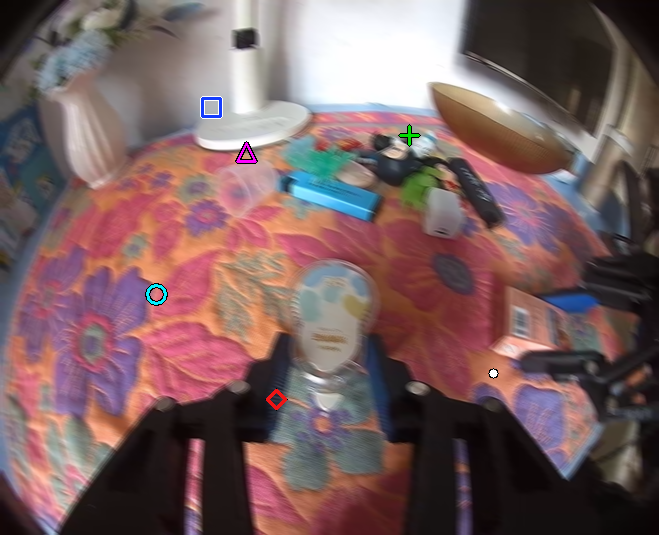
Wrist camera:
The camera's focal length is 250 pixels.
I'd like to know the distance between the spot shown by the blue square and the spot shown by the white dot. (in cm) Around 49.6cm.
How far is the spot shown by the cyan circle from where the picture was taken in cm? Around 13.7cm.
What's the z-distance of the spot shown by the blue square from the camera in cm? Around 32.8cm.
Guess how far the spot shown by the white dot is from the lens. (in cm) Around 11.6cm.
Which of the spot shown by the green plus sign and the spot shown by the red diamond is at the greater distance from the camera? The spot shown by the green plus sign.
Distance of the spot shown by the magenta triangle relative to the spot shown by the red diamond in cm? Around 25.4cm.
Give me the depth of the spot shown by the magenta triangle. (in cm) Around 24.7cm.
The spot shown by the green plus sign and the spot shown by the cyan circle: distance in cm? Around 34.7cm.
